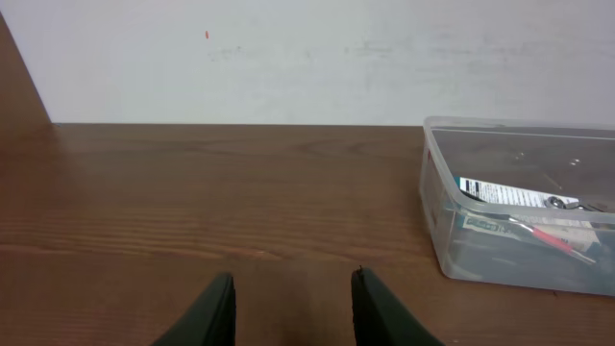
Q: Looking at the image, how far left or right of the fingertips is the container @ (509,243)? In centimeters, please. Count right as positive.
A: 16.6
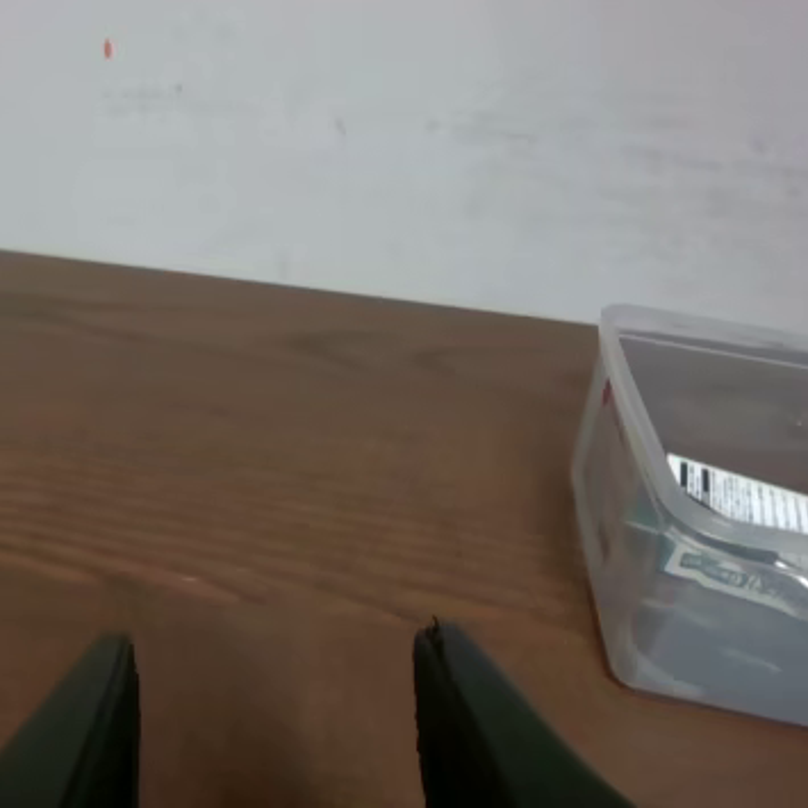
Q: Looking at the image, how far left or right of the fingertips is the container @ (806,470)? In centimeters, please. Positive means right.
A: 28.1
